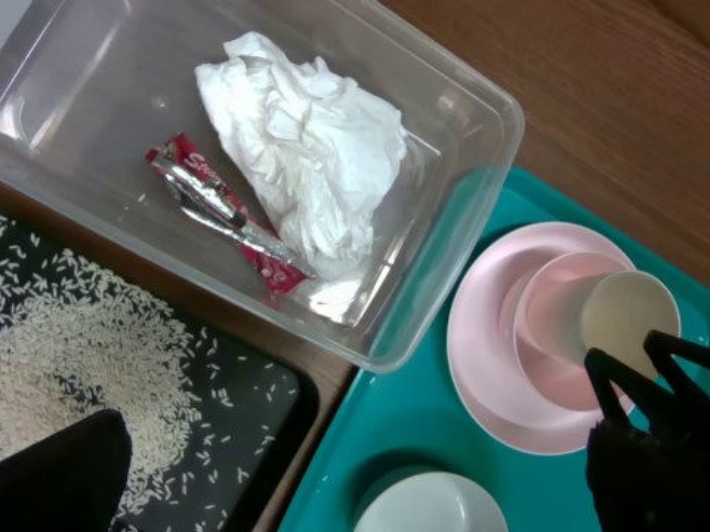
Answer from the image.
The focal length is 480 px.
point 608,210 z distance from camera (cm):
42
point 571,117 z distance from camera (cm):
41
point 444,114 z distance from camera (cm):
35
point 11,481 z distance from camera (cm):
7
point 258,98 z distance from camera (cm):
32
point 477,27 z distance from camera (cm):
40
